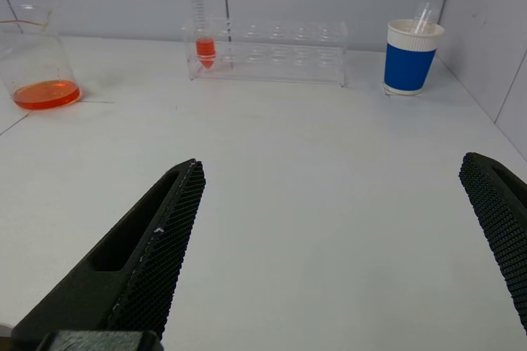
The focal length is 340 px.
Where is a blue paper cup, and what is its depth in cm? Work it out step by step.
Position in the image: (412, 48)
Edge pixels: (410, 94), (415, 34)
Size in pixels = sqrt((415 - 410)**2 + (94 - 34)**2) = 60 px
True size ~ 8.6 cm
Depth = focal length * true size / size in pixels = 340 * 8.6 / 60 = 48.7 cm
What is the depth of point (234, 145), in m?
0.38
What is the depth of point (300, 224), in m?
0.29
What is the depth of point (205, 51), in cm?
50.5
